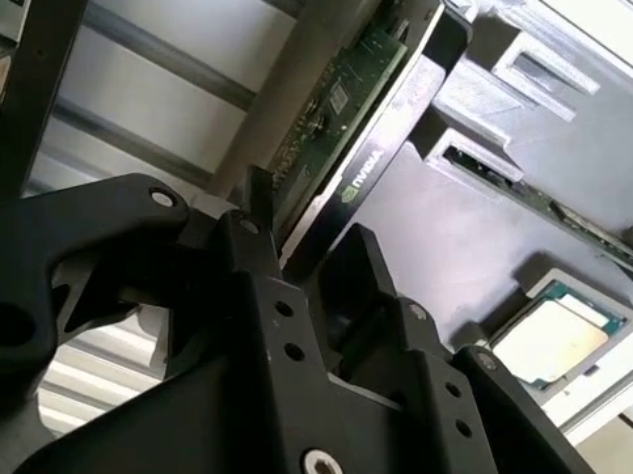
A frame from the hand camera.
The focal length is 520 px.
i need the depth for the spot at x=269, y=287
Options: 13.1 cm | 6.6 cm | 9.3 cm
9.3 cm

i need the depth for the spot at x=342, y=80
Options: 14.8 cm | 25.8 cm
14.8 cm

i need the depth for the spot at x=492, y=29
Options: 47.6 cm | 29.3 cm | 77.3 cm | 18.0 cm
18.0 cm

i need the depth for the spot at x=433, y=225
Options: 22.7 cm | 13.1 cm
22.7 cm

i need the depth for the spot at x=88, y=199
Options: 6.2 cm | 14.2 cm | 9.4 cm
9.4 cm

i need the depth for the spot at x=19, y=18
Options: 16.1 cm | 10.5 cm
16.1 cm

